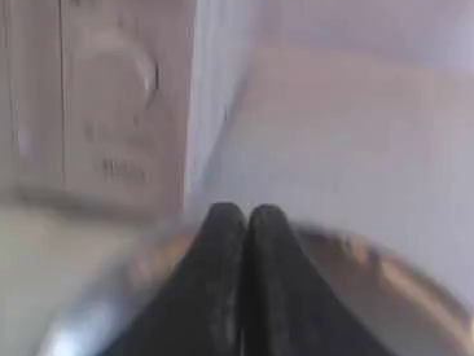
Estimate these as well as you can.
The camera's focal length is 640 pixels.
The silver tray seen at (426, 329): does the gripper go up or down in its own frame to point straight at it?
Down.
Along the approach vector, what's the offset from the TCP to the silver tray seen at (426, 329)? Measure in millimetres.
Approx. 197 millimetres.
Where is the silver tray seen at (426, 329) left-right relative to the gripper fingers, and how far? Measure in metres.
0.108 metres right.
